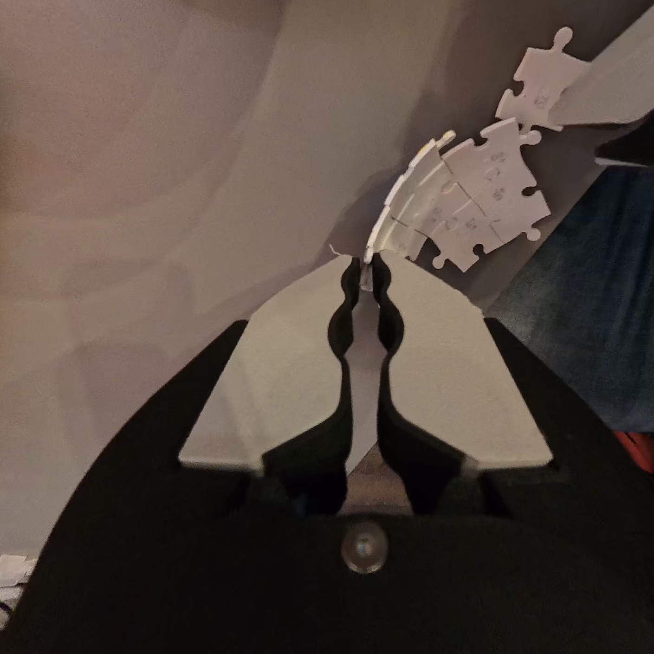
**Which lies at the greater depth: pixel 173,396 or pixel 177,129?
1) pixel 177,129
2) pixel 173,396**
1)

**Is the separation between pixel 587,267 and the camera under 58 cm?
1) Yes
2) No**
1)

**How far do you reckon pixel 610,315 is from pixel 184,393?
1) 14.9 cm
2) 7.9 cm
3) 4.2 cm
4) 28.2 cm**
4)

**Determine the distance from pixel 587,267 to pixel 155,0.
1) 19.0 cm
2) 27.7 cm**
2)

